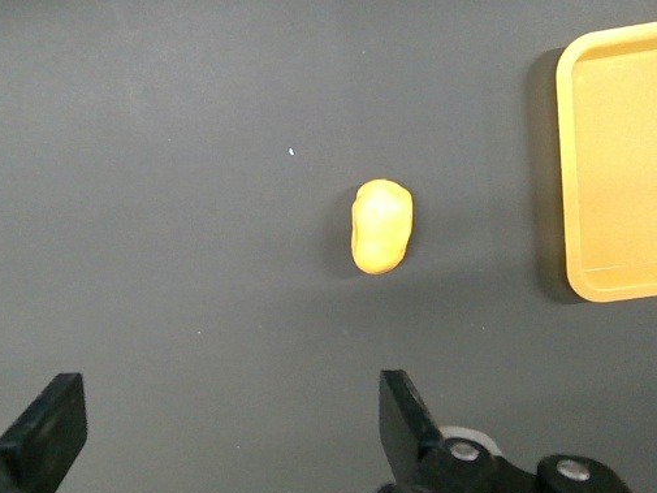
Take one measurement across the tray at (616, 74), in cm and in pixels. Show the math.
Physical span ~ 26.3 cm
Edge pixels: (617, 29), (617, 299)
Span in pixels = 299 - 29 = 270 px
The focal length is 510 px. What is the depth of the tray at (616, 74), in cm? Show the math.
Depth = focal length * physical span / span in pixels = 510 * 26.3 / 270 = 49.7 cm
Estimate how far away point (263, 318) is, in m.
0.55
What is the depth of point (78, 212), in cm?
53.9
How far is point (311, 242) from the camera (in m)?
0.54
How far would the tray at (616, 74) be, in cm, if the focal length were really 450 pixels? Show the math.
Depth = focal length * physical span / span in pixels = 450 * 26.3 / 270 = 43.8 cm
